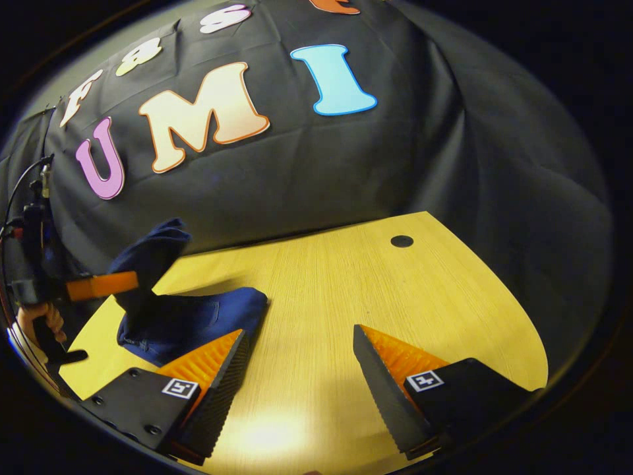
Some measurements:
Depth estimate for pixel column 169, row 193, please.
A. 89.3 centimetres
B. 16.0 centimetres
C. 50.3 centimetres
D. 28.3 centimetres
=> C
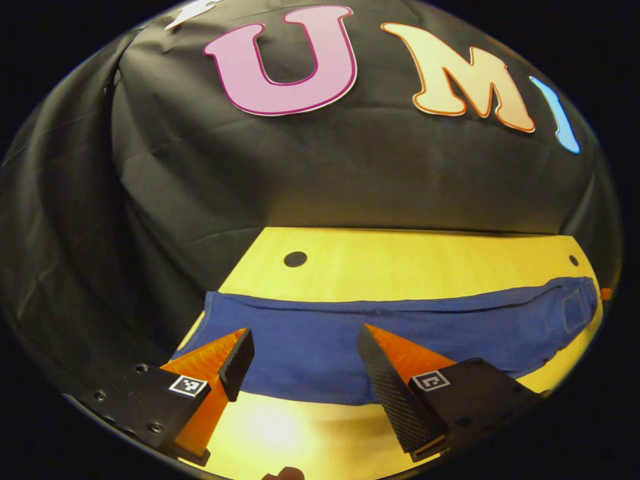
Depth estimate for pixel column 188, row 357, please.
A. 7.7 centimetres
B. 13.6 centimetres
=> A
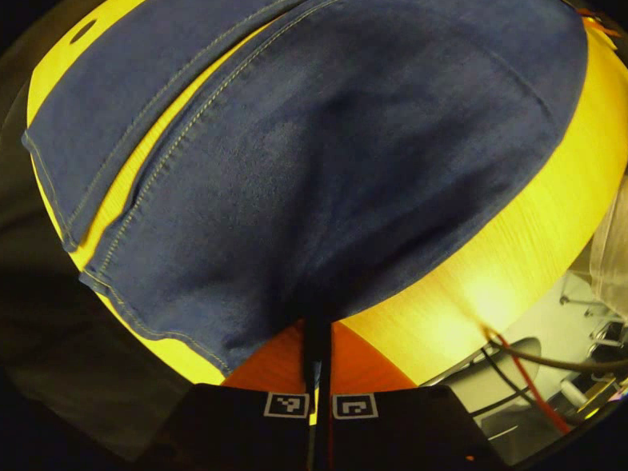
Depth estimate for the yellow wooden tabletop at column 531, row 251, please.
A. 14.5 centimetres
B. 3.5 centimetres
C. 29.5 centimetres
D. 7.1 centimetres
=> A
